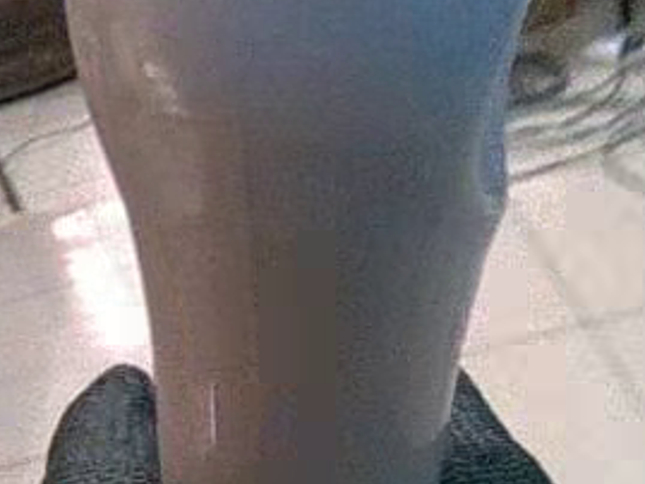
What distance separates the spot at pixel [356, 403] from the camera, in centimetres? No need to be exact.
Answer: 6cm
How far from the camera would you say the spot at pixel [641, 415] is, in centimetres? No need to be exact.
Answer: 117cm
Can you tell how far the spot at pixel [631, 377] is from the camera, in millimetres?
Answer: 1230mm
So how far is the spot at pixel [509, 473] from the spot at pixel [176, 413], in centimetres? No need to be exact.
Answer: 3cm
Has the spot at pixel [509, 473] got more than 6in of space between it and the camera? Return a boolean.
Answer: false
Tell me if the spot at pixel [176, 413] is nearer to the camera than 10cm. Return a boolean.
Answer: true
